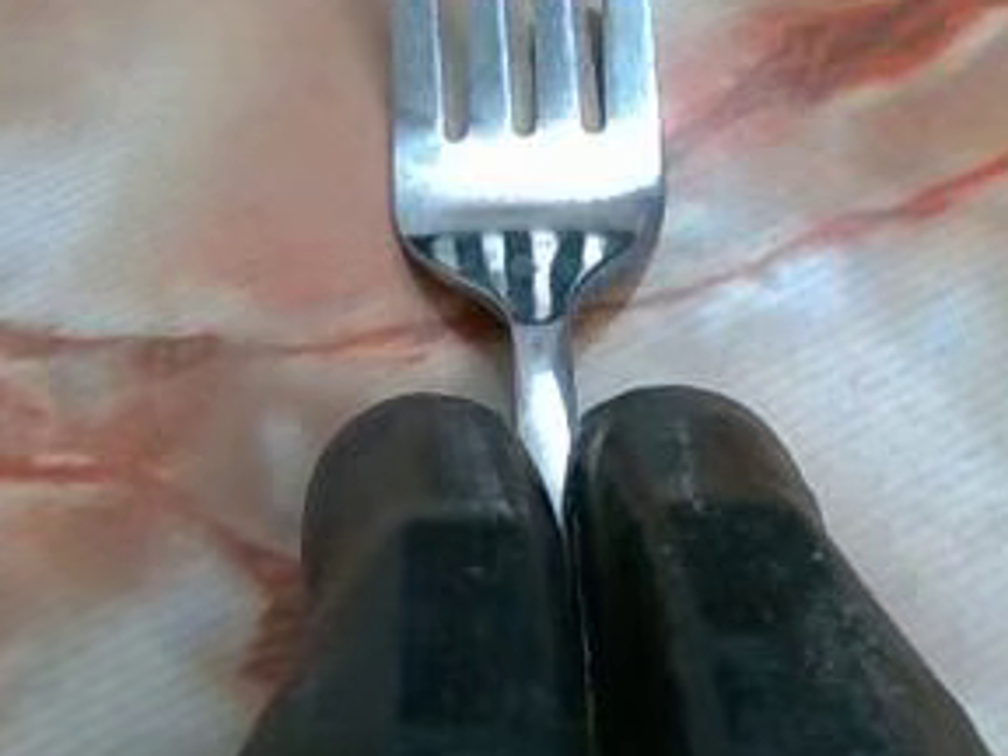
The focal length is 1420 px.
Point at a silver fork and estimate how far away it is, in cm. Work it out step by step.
Position in the image: (530, 204)
Opposite edges: (397, 122), (659, 122)
Size in pixels = 659 − 397 = 262 px
Real size ≈ 2.4 cm
Distance from the camera = focal length × real size / size in pixels = 1420 × 2.4 / 262 = 13.0 cm
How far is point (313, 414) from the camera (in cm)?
11.6
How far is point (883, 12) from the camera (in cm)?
13.1
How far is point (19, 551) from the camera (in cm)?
11.3
